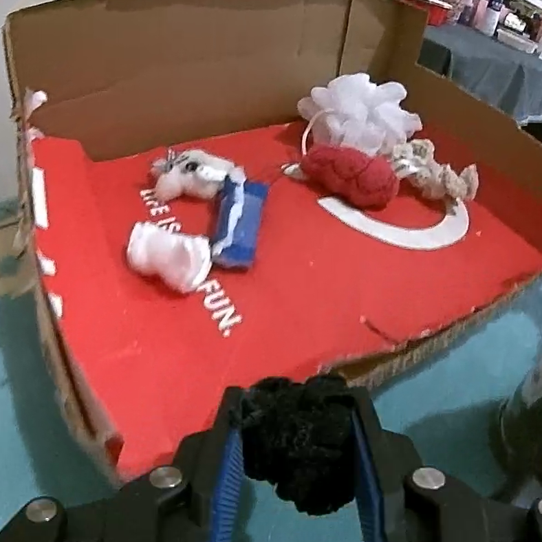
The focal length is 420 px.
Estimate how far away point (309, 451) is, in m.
0.098
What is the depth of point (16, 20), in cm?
18.7
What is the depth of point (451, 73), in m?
0.726
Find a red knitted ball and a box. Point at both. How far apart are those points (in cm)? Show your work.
Red knitted ball: pixel (364, 179), depth ≈ 28.9 cm
Box: pixel (139, 67), depth ≈ 26.7 cm
Difference across the image ≈ 18.6 cm
Depth difference = 28.9 - 26.7 = 2.2 cm
Total distance = √(difference across the image² + depth difference²) = √(18.6² + 2.2²) = 18.7 cm
